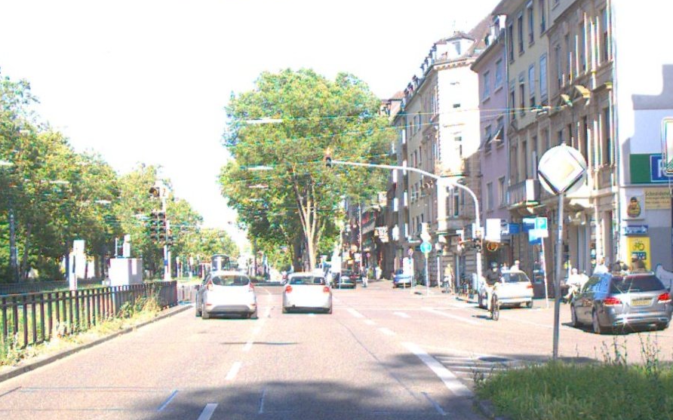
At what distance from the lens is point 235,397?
14.2 m

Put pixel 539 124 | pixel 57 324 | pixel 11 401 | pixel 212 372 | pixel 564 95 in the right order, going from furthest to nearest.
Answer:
1. pixel 539 124
2. pixel 564 95
3. pixel 57 324
4. pixel 212 372
5. pixel 11 401

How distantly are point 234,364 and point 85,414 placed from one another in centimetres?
652

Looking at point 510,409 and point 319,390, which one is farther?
point 319,390

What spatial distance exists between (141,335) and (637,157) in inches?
887

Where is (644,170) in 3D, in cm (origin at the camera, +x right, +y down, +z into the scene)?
(1105, -136, 4381)

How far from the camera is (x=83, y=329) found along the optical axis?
82.2 feet

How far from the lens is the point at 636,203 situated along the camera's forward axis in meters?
43.7

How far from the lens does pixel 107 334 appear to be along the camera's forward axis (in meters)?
26.1

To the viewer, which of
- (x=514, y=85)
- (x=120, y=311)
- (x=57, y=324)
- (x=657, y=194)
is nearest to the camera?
(x=57, y=324)

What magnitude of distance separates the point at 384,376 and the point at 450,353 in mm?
4895

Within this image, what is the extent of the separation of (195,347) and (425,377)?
764cm

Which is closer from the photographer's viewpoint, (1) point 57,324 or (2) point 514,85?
(1) point 57,324

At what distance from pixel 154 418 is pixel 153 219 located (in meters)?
33.9

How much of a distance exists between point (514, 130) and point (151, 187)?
23.8 m

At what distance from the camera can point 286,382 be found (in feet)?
53.6

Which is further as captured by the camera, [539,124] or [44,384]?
[539,124]

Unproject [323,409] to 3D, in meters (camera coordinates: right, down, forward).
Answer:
(-0.14, 2.05, 13.12)

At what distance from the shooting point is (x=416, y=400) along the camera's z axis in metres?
14.2

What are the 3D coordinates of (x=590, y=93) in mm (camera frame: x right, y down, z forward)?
(9752, -4242, 47000)

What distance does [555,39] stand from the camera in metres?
53.3

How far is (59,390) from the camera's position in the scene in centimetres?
1519

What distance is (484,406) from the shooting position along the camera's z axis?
1336cm
